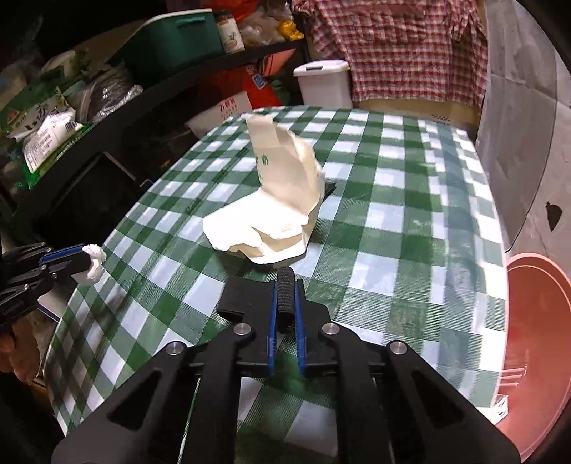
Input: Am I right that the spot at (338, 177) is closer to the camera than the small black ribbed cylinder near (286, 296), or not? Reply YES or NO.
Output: NO
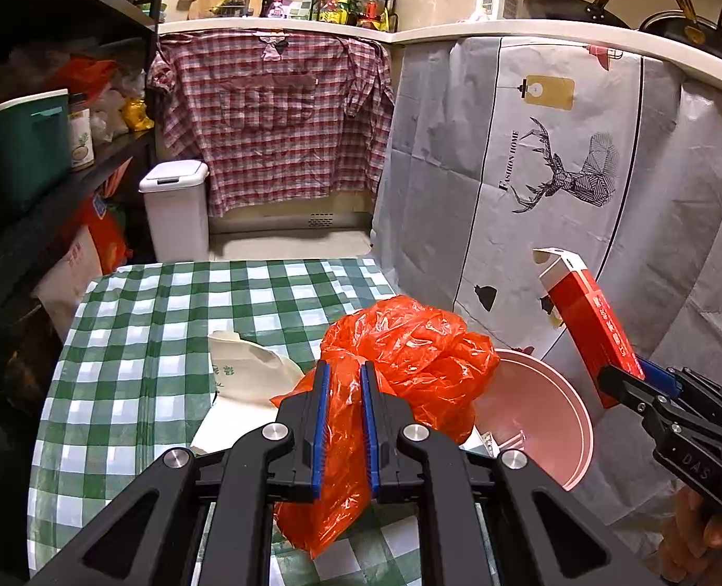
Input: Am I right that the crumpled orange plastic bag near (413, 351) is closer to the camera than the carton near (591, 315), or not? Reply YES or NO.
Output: YES
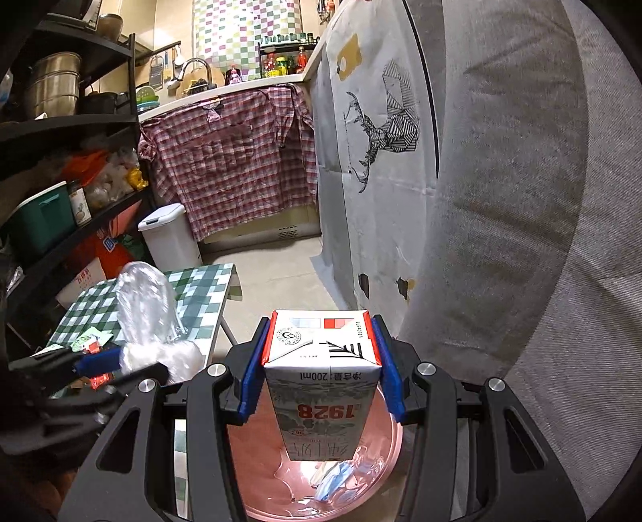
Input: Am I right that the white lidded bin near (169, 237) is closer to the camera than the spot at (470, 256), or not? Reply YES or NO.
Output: NO
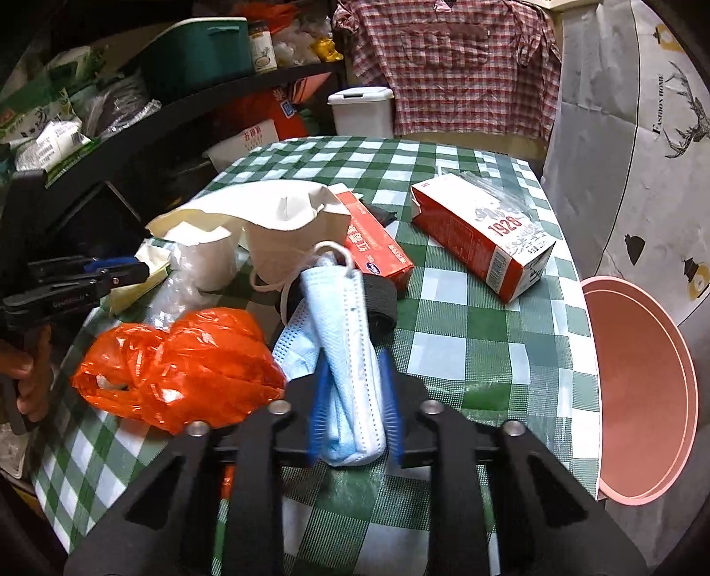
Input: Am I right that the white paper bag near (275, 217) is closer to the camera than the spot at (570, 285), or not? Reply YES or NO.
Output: YES
